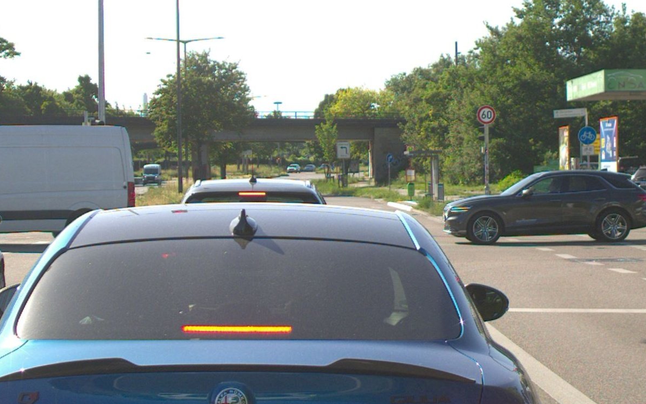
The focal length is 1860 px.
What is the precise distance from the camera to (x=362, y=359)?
4882 millimetres

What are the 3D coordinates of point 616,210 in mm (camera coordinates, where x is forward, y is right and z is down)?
(41610, 6548, 187)

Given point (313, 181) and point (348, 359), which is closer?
point (348, 359)

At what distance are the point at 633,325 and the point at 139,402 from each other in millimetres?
15282

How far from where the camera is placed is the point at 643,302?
2247cm

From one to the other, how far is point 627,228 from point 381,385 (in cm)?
3773

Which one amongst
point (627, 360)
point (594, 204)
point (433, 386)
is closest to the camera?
point (433, 386)

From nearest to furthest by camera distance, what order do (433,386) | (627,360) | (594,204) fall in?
(433,386) → (627,360) → (594,204)

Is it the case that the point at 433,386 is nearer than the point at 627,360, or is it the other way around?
the point at 433,386

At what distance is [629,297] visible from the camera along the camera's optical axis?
2357cm

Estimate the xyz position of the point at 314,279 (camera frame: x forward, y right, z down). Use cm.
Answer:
(525, -2, 22)

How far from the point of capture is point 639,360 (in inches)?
619

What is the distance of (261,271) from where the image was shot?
5.06 meters

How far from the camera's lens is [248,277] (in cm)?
498

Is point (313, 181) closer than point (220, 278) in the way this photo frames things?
No

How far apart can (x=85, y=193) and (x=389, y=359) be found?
35.7 meters

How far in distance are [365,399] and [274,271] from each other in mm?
613

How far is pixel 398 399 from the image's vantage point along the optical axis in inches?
181

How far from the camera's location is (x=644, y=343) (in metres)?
17.4

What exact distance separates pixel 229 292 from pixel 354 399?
1.39 feet

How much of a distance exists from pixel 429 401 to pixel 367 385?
0.20m

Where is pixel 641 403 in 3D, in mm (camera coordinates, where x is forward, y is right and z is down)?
(12743, 2183, 1367)

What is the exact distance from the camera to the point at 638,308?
21.7 meters
